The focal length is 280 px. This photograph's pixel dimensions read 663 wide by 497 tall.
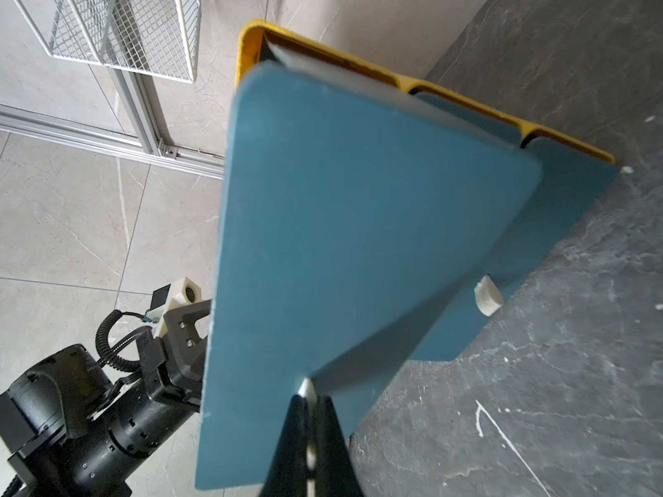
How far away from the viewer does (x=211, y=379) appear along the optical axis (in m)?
0.082

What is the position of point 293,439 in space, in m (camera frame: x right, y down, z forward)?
(-0.010, 0.047, 0.073)

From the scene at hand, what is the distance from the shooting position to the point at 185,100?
1.529 ft

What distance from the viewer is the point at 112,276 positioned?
52.2cm

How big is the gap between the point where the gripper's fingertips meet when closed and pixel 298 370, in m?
0.018

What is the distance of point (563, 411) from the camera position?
7.29 inches

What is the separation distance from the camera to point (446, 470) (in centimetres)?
26.3

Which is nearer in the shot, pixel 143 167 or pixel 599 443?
pixel 599 443

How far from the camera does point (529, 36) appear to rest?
0.247 metres

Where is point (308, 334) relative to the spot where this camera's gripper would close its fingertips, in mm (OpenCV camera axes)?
(-2, -28, -16)

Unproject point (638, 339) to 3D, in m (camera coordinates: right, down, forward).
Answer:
(0.164, 0.046, 0.159)

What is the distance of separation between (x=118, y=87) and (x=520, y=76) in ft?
1.694

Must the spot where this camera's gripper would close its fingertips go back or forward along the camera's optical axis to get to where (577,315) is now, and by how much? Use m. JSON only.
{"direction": "forward", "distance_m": 0.091}

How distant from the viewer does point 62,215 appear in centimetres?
51.2

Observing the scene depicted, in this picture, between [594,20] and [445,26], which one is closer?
[594,20]

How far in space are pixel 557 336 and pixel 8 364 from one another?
75.9cm

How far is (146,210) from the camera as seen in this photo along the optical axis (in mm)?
566

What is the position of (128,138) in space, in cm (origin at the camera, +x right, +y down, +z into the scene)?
(-42.2, -21.2, 55.4)

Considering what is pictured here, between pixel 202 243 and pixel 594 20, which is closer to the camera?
pixel 594 20

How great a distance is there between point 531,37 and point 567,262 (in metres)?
0.182

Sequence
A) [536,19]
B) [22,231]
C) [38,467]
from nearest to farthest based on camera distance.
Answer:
1. [38,467]
2. [536,19]
3. [22,231]

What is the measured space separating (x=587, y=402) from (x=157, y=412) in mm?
295

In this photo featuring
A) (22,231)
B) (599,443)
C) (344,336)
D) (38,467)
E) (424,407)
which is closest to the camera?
(344,336)

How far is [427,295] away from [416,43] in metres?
0.378

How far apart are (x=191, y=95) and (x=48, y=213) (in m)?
0.360

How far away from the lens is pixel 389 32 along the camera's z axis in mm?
345

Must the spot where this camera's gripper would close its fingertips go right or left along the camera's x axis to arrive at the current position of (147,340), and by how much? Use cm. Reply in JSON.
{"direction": "left", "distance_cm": 15.4}
